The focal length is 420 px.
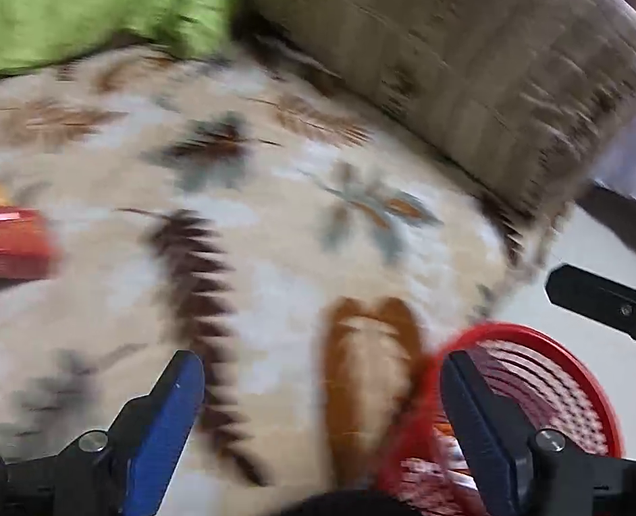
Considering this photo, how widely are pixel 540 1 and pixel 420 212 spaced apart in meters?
0.311

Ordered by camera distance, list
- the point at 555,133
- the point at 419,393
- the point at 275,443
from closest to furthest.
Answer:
the point at 275,443, the point at 419,393, the point at 555,133

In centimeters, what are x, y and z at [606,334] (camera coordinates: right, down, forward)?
(93.2, 25.3, 109.0)

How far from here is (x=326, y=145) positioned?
1.643 feet

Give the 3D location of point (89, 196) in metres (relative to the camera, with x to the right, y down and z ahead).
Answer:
(-0.204, -0.054, 0.327)

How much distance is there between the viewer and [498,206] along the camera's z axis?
512mm

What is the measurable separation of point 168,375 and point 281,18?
72.2cm

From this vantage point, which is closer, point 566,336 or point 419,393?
point 419,393

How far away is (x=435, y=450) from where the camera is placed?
24.1cm

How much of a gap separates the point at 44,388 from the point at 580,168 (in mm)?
555

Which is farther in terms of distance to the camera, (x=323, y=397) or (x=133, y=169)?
(x=133, y=169)

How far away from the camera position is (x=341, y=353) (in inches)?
11.31

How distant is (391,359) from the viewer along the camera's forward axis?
0.305m

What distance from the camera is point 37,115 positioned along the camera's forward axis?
39.3 cm

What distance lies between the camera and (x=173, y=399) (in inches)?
3.87

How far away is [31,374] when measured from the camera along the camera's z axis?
201 millimetres

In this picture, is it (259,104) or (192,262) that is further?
(259,104)

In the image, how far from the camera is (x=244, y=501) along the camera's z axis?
0.665 feet

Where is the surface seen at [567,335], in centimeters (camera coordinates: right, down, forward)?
(72.2, 22.9, 103.4)

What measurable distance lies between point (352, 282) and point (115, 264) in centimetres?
18.7

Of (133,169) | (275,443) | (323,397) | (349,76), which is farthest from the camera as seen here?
(349,76)

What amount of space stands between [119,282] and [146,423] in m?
0.215

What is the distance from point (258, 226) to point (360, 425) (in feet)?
0.611
